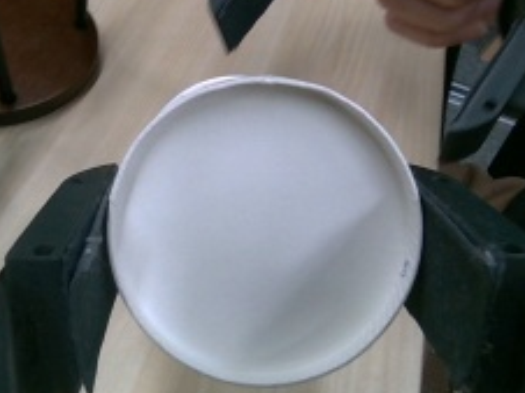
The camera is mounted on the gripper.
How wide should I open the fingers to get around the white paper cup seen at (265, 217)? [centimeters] 5.1 centimeters
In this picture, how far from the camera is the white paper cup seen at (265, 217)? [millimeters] 86 millimeters
